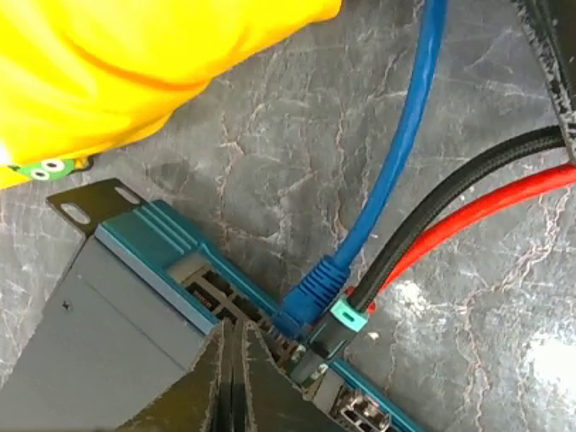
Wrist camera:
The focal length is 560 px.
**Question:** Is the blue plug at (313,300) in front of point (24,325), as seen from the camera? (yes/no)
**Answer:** yes

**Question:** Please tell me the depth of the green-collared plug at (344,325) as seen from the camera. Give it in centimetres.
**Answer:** approximately 17.2 centimetres

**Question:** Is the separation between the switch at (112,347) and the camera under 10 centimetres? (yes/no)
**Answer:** no

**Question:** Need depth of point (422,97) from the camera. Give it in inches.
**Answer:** approximately 6.5 inches

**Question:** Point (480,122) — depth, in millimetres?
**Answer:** approximately 190 millimetres

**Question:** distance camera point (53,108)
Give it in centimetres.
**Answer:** approximately 17.3 centimetres

